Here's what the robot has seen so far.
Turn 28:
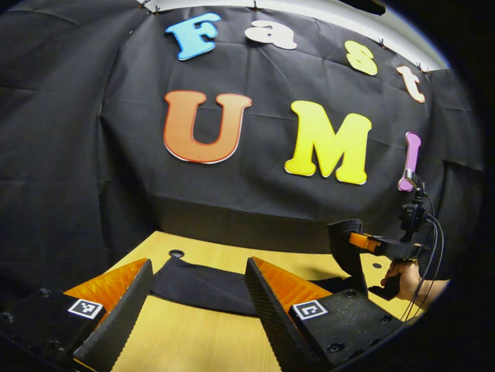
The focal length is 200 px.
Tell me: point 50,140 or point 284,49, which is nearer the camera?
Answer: point 50,140
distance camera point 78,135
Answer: 479mm
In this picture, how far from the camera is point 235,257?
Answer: 625mm
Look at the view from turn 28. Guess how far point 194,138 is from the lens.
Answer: 627mm
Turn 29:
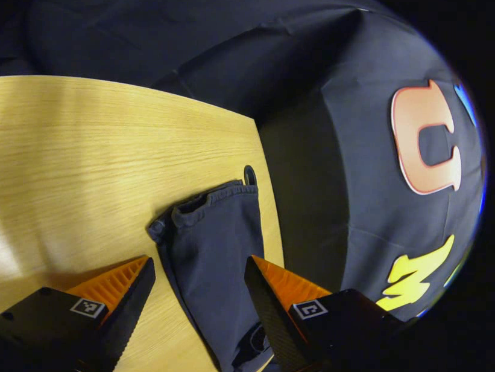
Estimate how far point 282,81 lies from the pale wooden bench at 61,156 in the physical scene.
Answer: 470mm
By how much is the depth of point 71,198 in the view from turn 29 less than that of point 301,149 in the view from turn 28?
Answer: 558mm
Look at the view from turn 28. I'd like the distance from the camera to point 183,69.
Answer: 587mm
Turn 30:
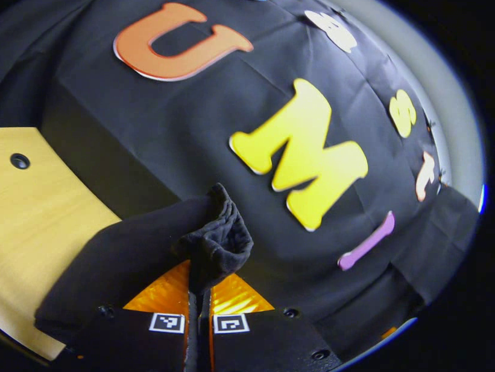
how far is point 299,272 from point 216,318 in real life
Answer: 565mm
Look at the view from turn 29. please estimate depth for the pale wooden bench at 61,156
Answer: 71mm
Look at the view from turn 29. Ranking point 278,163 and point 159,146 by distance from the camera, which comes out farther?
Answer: point 278,163
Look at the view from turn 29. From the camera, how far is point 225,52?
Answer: 355mm
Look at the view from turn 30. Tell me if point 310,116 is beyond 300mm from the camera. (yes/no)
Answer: yes
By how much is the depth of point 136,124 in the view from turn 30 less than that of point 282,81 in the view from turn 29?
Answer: 61mm
